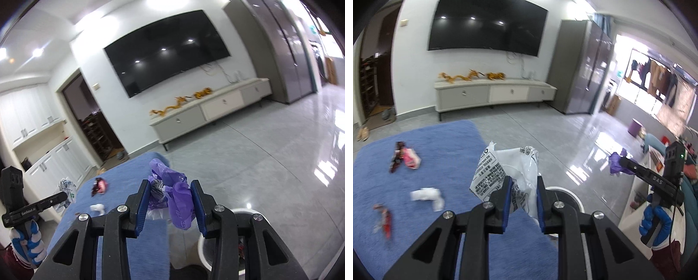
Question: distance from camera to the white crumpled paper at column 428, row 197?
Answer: ~22 centimeters

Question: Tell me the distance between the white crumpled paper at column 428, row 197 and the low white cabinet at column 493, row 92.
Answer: ~151 centimeters

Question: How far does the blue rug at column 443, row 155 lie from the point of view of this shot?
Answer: ~35 centimeters

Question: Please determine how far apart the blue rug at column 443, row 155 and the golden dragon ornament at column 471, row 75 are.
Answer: ~140 centimeters

